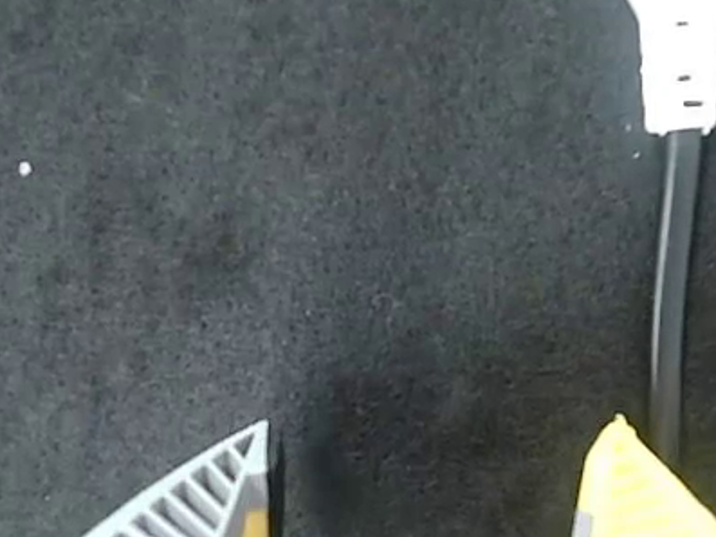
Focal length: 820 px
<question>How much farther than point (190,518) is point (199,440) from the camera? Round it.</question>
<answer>Relative to the camera, point (199,440) is deeper than point (190,518) by 3 centimetres.</answer>
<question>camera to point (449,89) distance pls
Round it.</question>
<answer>The distance between the camera and point (449,89) comes out to 13 centimetres.</answer>
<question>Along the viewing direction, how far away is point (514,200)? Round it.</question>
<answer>The z-distance from the camera to point (514,200) is 13 centimetres.</answer>
